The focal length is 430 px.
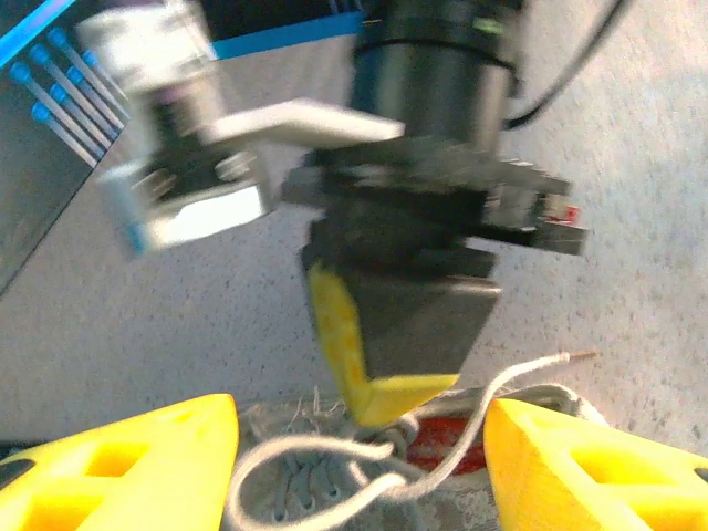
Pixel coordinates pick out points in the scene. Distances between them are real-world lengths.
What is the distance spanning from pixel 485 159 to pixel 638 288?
0.724 ft

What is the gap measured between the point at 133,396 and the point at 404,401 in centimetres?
26.9

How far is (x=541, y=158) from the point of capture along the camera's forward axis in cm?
35.2

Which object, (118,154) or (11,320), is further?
(118,154)

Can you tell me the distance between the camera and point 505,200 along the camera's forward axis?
114mm

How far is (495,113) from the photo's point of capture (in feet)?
0.444

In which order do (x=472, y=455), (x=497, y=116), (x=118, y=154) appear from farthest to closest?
1. (x=118, y=154)
2. (x=472, y=455)
3. (x=497, y=116)

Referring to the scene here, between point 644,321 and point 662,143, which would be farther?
point 662,143

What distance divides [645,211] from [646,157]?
0.179 feet

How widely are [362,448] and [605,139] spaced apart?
31.4 cm

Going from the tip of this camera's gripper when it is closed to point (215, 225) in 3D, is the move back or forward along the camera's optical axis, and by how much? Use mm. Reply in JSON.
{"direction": "forward", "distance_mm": 20}

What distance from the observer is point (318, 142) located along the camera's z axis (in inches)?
4.71

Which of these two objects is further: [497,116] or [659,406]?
[659,406]

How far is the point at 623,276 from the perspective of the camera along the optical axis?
27.5cm

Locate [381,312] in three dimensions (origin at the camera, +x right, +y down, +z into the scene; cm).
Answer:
(0.8, 1.5, 13.2)

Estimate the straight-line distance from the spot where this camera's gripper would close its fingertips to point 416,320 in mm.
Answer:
51

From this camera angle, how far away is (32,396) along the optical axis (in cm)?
36.3

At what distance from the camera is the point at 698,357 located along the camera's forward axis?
0.775 ft

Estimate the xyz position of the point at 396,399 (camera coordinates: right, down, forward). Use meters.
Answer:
(0.015, 0.046, 0.148)

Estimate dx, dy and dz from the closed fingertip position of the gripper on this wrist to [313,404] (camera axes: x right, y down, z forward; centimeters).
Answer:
(-2.4, 4.3, 14.5)

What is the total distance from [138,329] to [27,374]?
0.113m

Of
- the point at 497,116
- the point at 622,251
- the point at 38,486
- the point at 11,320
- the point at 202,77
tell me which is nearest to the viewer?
the point at 38,486

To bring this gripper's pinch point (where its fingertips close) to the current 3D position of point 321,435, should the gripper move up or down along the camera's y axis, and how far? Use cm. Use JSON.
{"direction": "down", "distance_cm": 5.3}

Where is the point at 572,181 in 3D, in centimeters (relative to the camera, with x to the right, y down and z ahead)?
(16.8, -6.4, 33.0)

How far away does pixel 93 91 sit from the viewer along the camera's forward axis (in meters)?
0.568

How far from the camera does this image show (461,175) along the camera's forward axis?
10.5 centimetres

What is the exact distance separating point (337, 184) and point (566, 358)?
0.195 m
